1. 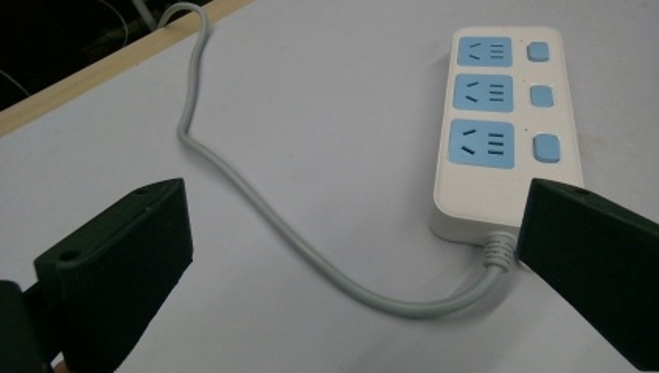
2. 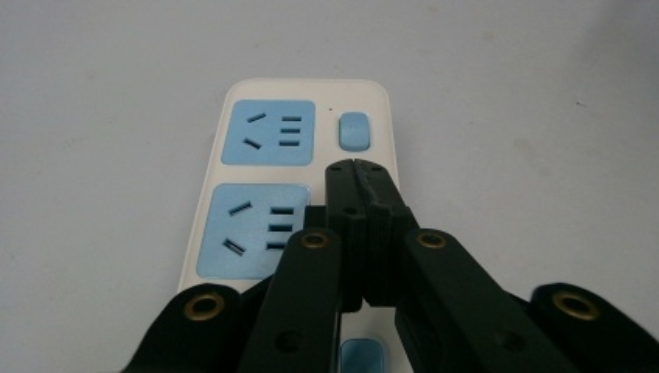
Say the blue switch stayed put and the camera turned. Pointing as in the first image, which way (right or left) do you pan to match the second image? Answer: right
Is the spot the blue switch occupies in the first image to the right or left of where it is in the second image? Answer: right
